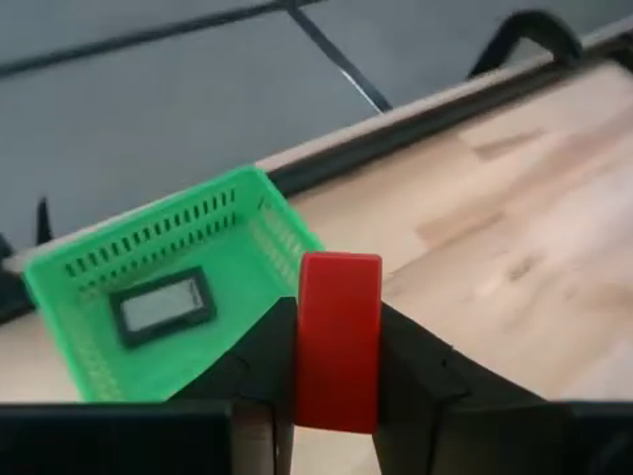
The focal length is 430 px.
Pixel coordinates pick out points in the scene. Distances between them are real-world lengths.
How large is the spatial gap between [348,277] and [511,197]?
0.362 metres

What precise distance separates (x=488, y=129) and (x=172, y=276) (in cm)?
34.7

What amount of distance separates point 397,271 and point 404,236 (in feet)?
0.110

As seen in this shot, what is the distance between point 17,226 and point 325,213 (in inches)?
46.13

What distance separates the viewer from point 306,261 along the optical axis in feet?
0.284

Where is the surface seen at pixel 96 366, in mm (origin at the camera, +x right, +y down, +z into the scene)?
(-127, 74, 237)

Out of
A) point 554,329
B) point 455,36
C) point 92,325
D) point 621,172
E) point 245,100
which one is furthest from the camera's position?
point 455,36

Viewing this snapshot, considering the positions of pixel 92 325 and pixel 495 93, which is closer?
pixel 92 325

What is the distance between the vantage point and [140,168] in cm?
133.3

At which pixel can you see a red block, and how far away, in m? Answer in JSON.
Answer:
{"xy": [336, 339], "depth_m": 0.084}

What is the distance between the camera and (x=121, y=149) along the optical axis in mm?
1355

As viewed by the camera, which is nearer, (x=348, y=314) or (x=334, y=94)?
(x=348, y=314)

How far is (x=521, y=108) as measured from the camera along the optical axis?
1.563ft

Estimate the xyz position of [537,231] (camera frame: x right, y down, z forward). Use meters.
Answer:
(0.193, -0.005, 0.386)

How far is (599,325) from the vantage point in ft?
1.138

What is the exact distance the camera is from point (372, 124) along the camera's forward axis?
1.320ft

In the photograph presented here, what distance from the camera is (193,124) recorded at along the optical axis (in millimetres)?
1467

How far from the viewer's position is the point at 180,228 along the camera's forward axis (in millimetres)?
279
